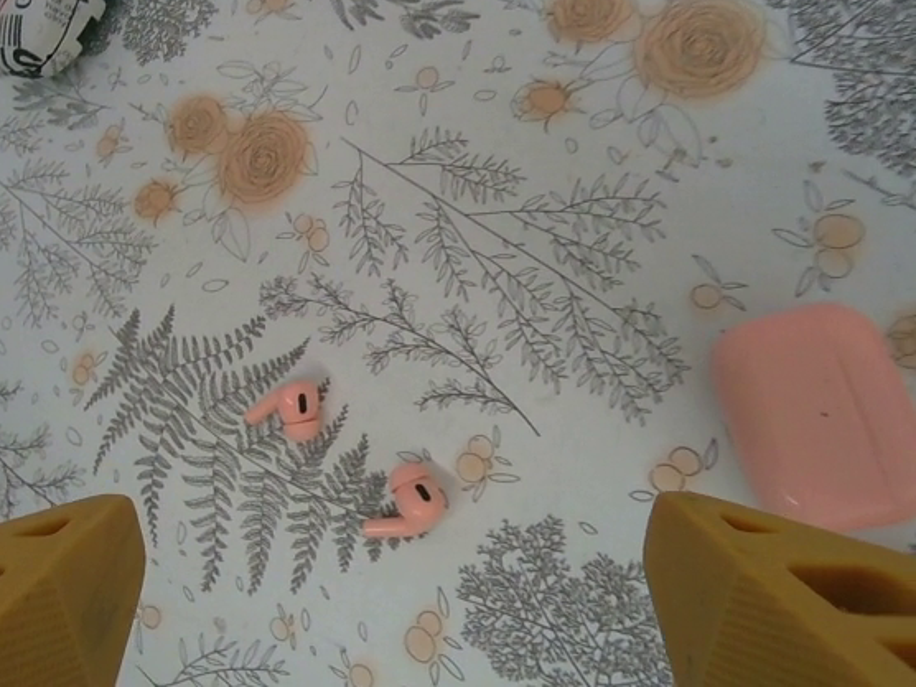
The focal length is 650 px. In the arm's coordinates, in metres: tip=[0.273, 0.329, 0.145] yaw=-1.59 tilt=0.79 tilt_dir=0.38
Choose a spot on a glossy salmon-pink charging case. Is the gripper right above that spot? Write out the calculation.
Glossy salmon-pink charging case: pixel (814, 399)
Where the gripper would land: (540, 488)
Offset right in the image ≈ 0.078 m
Offset up in the image ≈ 0.024 m
Image right, in the arm's axes = (cos(yaw), sin(yaw)) = (cos(-1.59), sin(-1.59)) = (-0.019, -1.000)
Image up, in the arm's axes = (-sin(yaw), cos(yaw)) = (1.000, -0.019)
Move = offset right × image right + offset up × image up = 0.078 × (-0.019, -1.000) + 0.024 × (1.000, -0.019) = (0.023, -0.078) m
Target = tip + move = (0.273, 0.329) + (0.023, -0.078) = (0.296, 0.251) m
Length of the move = √(0.023² + (-0.078)²) = 0.081 m
Lined up (within 0.02 m)? 0.081 ≥ 0.02, so no
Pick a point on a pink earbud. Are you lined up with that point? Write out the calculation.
Pink earbud: pixel (419, 498)
Where the gripper would land: (540, 488)
Offset right in the image ≈ -0.037 m
Offset up in the image ≈ -0.003 m
Image right, in the arm's axes = (cos(yaw), sin(yaw)) = (cos(-1.59), sin(-1.59)) = (-0.019, -1.000)
Image up, in the arm's axes = (-sin(yaw), cos(yaw)) = (1.000, -0.019)
Move = offset right × image right + offset up × image up = -0.037 × (-0.019, -1.000) + (-0.003) × (1.000, -0.019) = (-0.002, 0.037) m
Target = tip + move = (0.273, 0.329) + (-0.002, 0.037) = (0.271, 0.366) m
Length of the move = √((-0.002)² + 0.037²) = 0.037 m
Lined up (within 0.02 m)? 0.037 ≥ 0.02, so no
